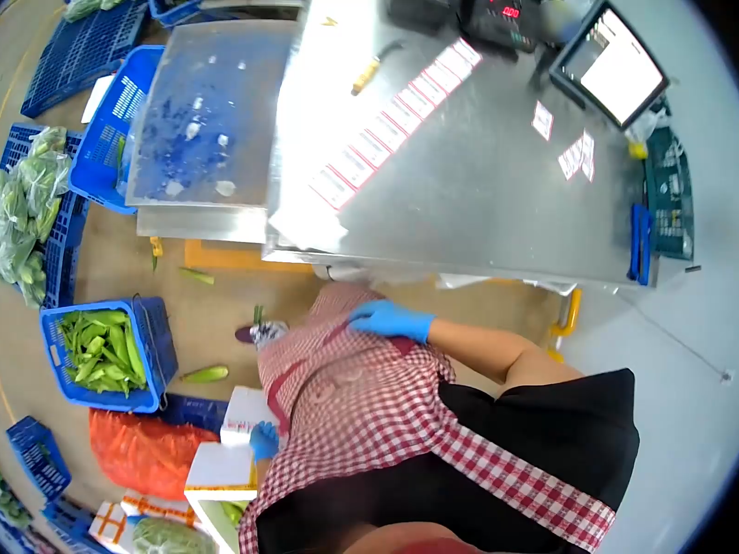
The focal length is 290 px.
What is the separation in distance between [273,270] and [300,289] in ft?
0.526

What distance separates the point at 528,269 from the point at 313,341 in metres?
0.585

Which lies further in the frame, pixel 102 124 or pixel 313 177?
pixel 102 124

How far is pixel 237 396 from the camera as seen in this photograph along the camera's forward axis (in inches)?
38.96

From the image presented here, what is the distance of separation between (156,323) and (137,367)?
21.3 centimetres

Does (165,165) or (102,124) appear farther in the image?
(102,124)

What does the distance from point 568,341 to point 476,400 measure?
199.0 cm

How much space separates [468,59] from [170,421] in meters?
1.693

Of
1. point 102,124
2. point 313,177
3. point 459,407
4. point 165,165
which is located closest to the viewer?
point 459,407

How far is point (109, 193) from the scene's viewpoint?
2.801ft

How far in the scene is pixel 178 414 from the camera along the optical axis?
98.7cm

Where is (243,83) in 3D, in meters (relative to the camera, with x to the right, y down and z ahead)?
(-0.317, -0.511, 0.563)

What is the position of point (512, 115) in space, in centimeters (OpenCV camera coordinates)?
(35.7, -38.7, 54.5)

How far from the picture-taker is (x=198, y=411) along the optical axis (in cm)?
104.8

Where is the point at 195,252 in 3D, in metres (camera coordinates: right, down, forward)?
(-0.759, -0.110, 1.077)

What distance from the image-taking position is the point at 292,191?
0.439m

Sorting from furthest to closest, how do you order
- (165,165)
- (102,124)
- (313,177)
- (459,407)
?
(102,124), (165,165), (313,177), (459,407)

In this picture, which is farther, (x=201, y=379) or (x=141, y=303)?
(x=201, y=379)

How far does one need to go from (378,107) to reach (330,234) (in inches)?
10.45

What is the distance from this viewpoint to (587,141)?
0.628m

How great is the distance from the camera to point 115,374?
29.53 inches

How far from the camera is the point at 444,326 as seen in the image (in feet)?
1.327

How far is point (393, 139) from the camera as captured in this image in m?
0.477
